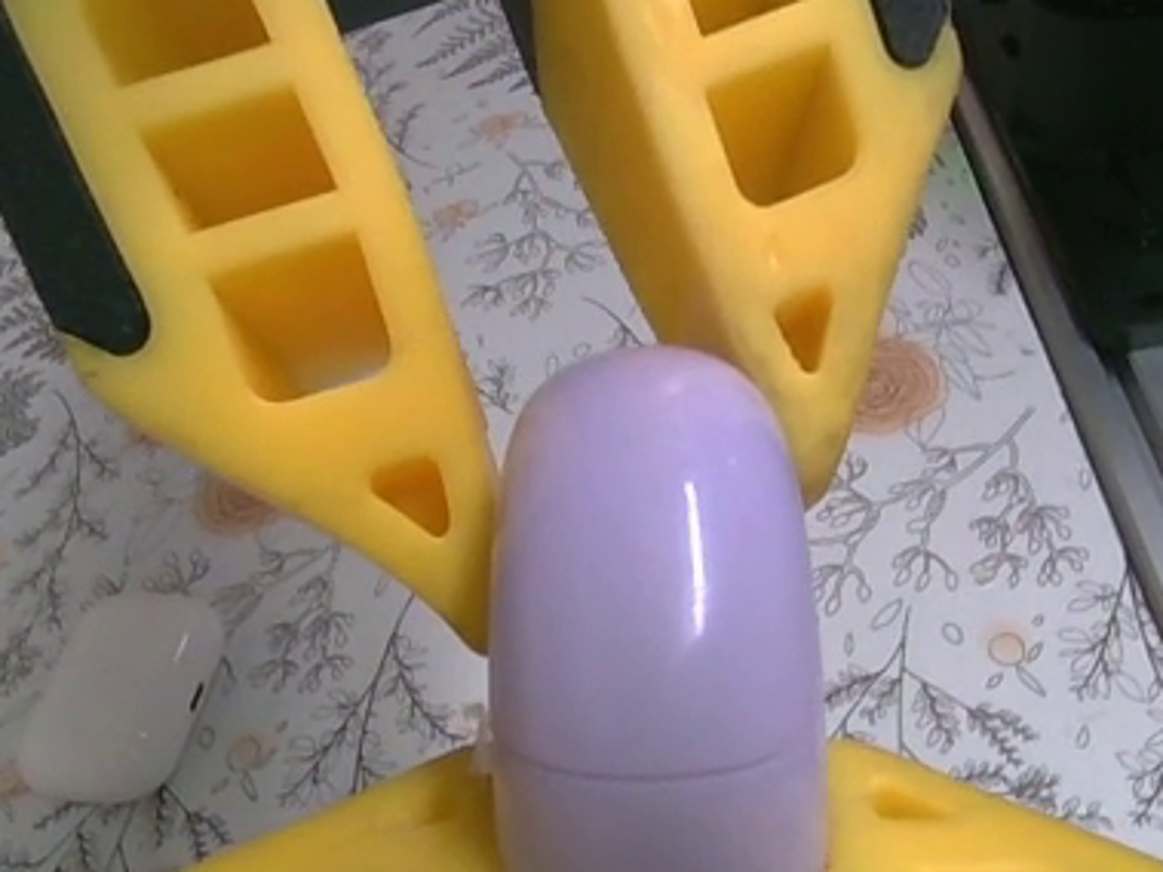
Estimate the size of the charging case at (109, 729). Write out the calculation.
Actual size ≈ 6.2 cm
Edge pixels: (77, 801), (169, 596)
Apparent size = √((169 − 77)² + (801 − 596)²) = 225 px
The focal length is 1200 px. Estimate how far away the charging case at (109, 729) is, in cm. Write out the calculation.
Depth = focal length × actual size ÷ apparent size = 1200 × 6.2 ÷ 225 = 33.1 cm
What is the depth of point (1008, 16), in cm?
47.5
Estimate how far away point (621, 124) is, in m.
0.095
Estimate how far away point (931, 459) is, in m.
0.345
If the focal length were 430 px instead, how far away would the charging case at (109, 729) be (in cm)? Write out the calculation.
Depth = focal length × actual size ÷ apparent size = 430 × 6.2 ÷ 225 = 11.8 cm
